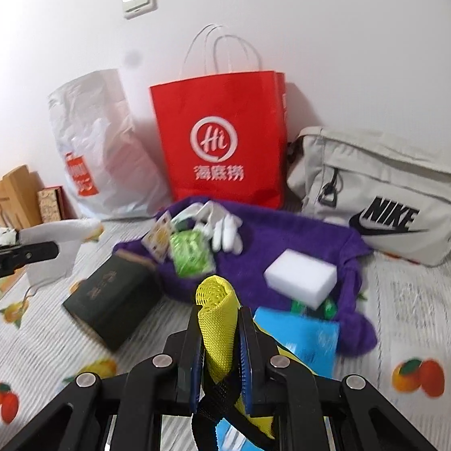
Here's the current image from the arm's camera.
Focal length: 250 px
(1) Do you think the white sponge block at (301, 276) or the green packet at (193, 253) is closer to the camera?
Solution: The white sponge block, I think.
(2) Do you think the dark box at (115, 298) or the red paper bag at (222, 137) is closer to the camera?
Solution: The dark box, I think.
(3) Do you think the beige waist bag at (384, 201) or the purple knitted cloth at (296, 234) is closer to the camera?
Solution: The beige waist bag, I think.
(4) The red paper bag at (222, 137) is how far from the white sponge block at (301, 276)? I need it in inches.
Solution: Roughly 10.7 in.
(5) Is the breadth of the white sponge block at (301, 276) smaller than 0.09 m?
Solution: Yes
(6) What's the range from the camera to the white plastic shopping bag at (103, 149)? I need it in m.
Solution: Its depth is about 0.397 m.
